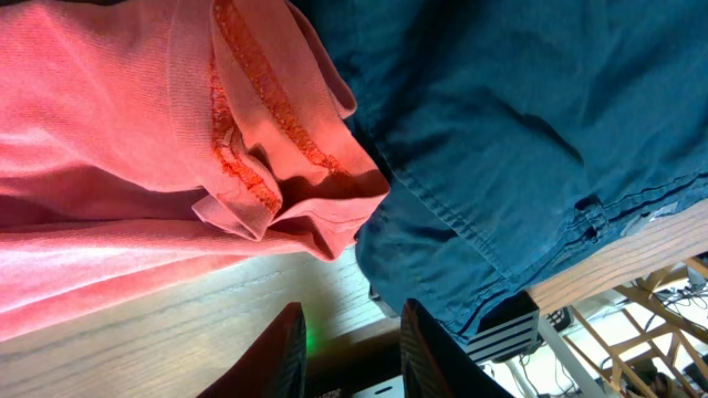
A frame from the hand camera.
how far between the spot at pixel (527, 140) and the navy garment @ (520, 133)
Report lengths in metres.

About 0.006 metres, straight-line.

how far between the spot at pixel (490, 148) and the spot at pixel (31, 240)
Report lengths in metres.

About 0.197 metres, straight-line.

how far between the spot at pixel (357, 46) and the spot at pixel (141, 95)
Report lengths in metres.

About 0.077 metres, straight-line.

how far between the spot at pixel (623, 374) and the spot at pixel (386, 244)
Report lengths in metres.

About 2.146 metres, straight-line.

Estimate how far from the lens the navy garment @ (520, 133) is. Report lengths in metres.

The depth is 0.147 metres.

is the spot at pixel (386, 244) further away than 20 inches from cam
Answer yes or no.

No.

